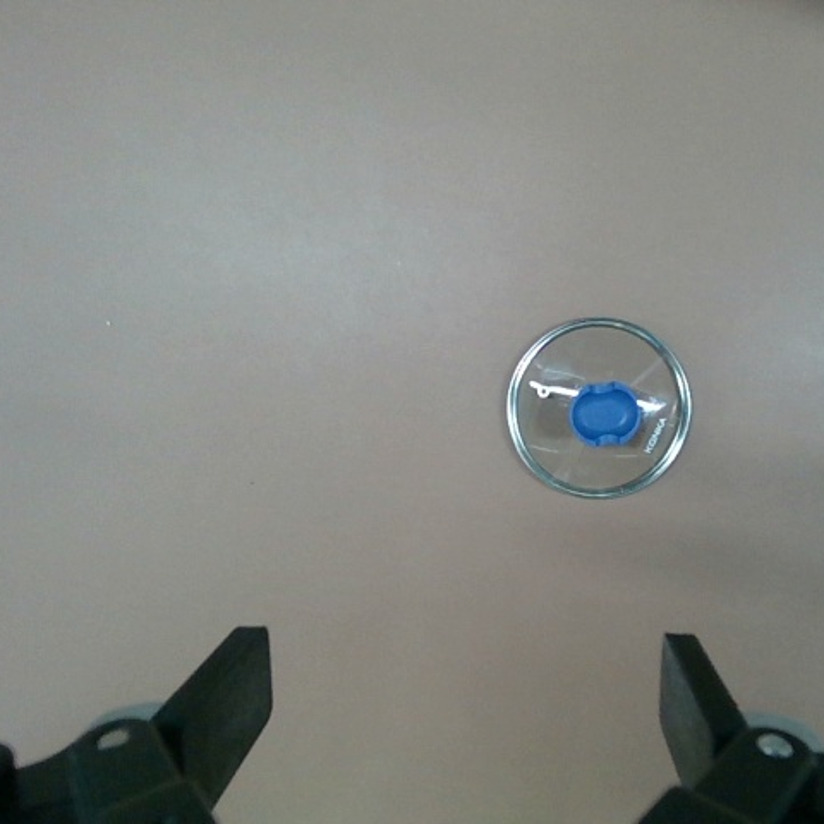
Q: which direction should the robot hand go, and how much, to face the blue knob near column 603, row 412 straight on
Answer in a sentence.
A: Depth aside, aligning with the blue knob near column 603, row 412 needs a move of 9 cm right and 3 cm up.
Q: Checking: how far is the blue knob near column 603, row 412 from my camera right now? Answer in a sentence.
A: The blue knob near column 603, row 412 sits 58 cm from the camera.
